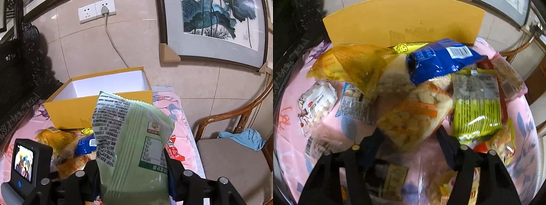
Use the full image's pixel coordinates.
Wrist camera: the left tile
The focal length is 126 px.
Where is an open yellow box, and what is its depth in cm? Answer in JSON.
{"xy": [71, 113], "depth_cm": 32.8}
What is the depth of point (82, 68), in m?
0.549
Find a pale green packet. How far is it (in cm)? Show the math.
Pixel: (133, 147)
Endpoints: (96, 152), (164, 155)
Apparent size = √((164 − 96)² + (155 − 152)²) = 68 px
True size ≈ 5.1 cm
Distance = focal length × true size ÷ apparent size = 126 × 5.1 ÷ 68 = 9.4 cm
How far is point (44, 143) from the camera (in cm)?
25.1
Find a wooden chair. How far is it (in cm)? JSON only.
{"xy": [228, 164], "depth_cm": 45.9}
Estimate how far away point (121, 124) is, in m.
0.098
